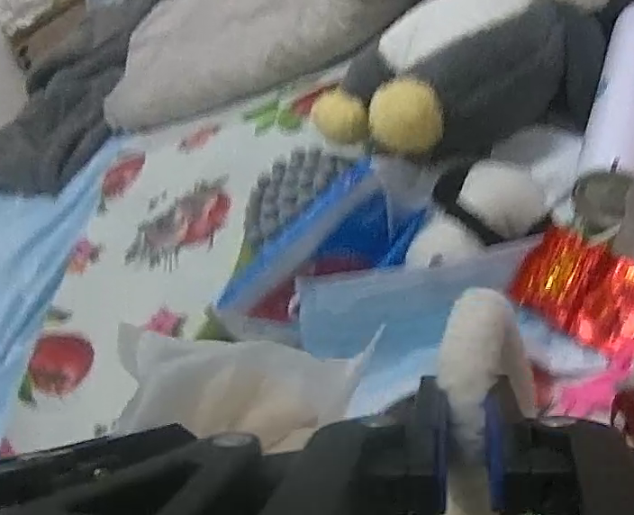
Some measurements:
The spot at pixel 81,356 lies at roughly 22.7 inches from the camera.
From the lens, the spot at pixel 212,206 is about 25.0 inches away.
By my estimate, the spot at pixel 360,171 is 16.3 inches from the camera.
